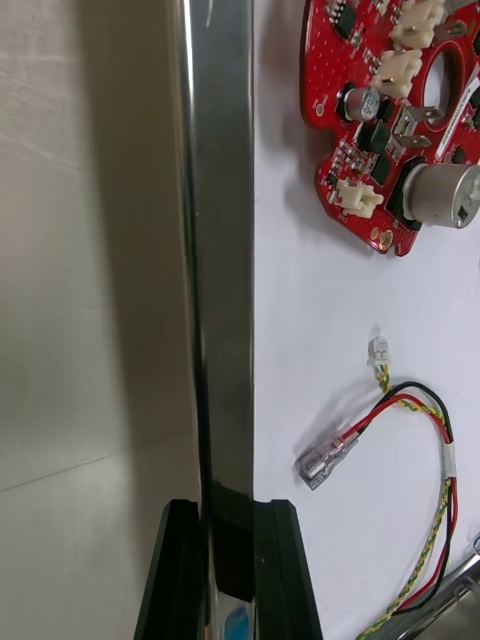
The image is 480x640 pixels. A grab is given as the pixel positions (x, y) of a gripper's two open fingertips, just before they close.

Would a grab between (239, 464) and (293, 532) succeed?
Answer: No

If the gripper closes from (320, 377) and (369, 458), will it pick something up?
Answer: Yes

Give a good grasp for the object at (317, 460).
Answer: [[336, 390], [360, 449]]

